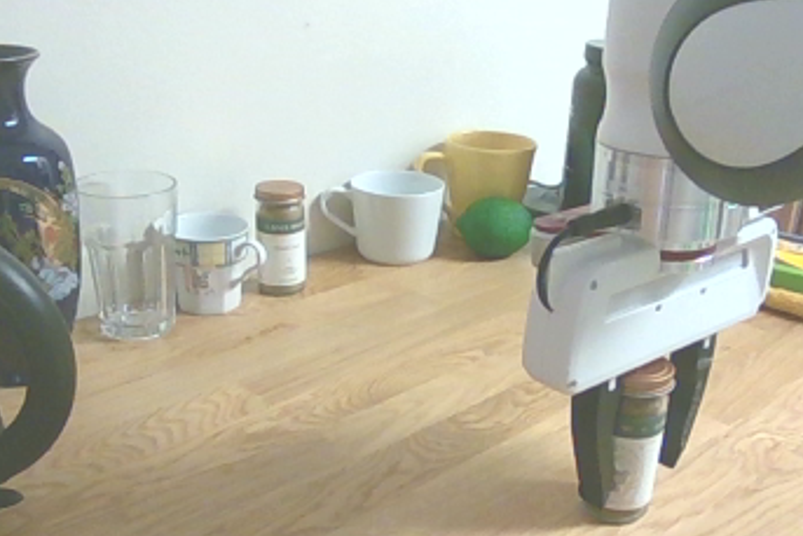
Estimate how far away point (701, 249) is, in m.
0.52
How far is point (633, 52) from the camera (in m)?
0.47
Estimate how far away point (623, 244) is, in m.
0.49
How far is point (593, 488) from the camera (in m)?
0.57
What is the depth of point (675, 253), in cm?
51.0
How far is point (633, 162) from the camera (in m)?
0.49
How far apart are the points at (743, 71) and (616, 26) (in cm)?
14.4
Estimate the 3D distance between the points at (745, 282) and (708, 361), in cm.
5.7
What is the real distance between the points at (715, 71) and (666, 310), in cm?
20.0
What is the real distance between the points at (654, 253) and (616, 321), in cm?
4.4
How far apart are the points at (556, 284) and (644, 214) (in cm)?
6.4
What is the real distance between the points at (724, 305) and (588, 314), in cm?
13.5
